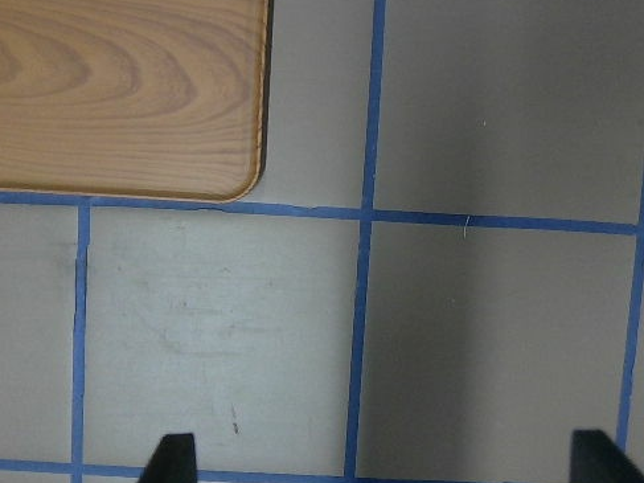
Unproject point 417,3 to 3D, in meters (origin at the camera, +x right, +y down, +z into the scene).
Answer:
(0.080, -0.200, 0.507)

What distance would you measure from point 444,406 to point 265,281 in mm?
194

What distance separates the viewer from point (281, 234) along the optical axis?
0.528m

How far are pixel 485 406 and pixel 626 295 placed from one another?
0.157 metres

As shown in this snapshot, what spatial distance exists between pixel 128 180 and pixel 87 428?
8.70 inches

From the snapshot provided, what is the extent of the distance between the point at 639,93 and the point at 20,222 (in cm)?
54.1

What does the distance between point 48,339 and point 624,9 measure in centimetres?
56.9

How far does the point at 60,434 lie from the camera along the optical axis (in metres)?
0.548

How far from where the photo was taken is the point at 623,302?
0.533 metres

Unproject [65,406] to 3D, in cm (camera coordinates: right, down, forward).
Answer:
(-22.5, 14.5, 54.5)

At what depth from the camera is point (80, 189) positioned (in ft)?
1.719

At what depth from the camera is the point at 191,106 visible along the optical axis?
516mm

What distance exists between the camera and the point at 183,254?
53.0cm

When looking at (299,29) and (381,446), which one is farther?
(381,446)

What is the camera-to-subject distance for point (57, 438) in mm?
548

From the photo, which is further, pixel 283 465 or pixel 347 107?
pixel 283 465

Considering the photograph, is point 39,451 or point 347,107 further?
point 39,451

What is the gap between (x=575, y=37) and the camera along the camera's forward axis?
509 millimetres

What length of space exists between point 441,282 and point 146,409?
281 millimetres

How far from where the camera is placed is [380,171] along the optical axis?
52.2 cm

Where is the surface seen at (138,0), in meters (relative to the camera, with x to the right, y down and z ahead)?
(-0.153, -0.201, 0.506)
